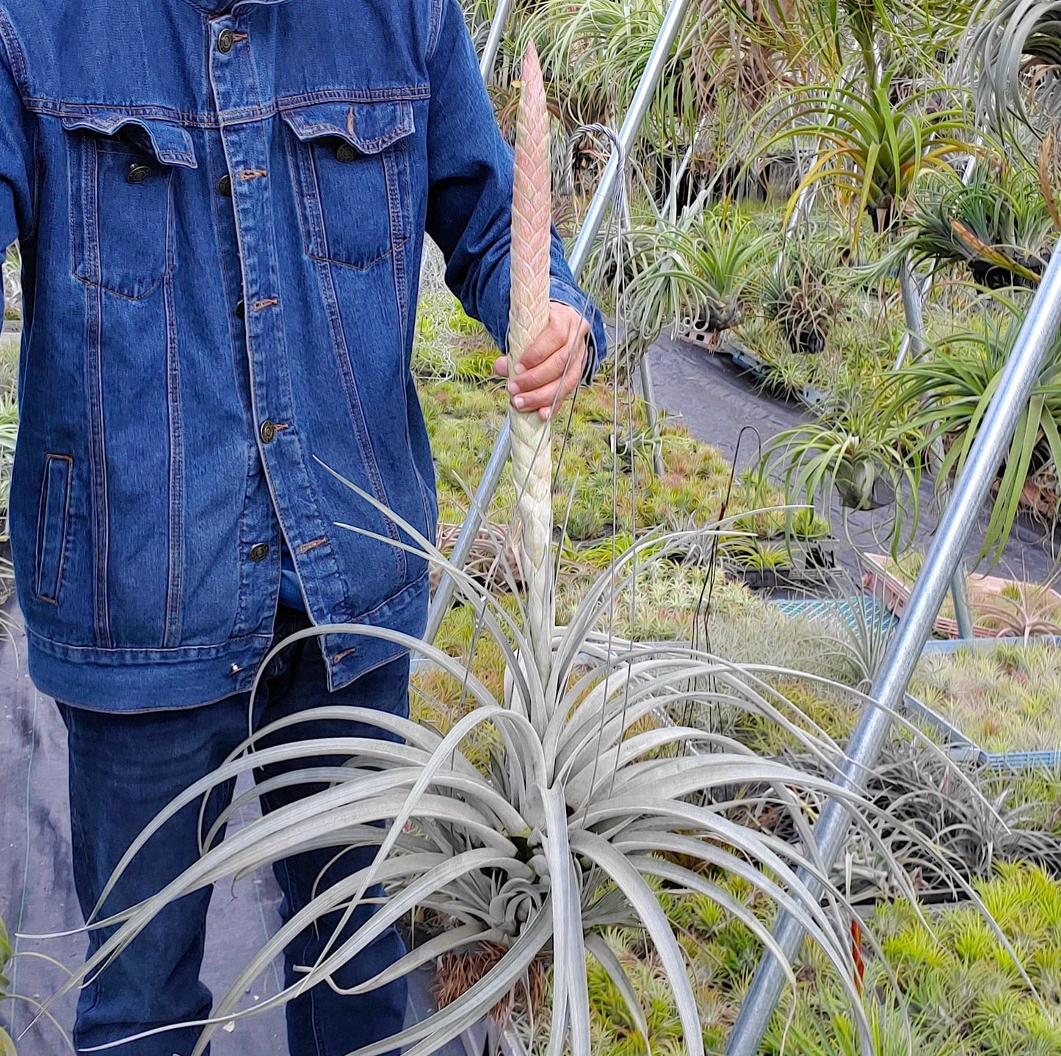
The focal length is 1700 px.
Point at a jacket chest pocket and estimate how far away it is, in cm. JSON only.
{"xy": [124, 200], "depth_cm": 159.4}
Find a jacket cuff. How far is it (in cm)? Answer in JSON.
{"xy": [590, 317], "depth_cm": 166.2}
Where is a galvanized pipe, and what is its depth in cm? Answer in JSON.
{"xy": [918, 350], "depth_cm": 359.1}
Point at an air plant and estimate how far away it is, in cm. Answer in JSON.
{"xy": [874, 143], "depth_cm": 293.7}
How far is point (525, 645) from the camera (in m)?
1.502
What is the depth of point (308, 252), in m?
1.685
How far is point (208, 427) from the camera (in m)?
1.650
